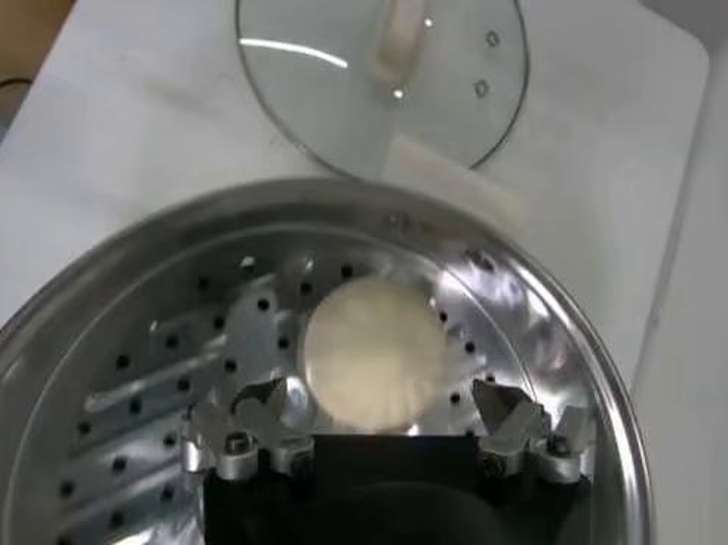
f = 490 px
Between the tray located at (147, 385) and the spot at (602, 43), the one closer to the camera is the tray located at (147, 385).
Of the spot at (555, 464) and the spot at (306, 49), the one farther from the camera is the spot at (306, 49).
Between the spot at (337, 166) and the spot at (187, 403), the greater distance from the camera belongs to the spot at (337, 166).
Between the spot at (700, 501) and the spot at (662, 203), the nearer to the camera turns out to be the spot at (700, 501).
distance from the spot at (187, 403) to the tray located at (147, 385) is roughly 2.1cm
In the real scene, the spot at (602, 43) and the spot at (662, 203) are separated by 17.9cm, point to point.
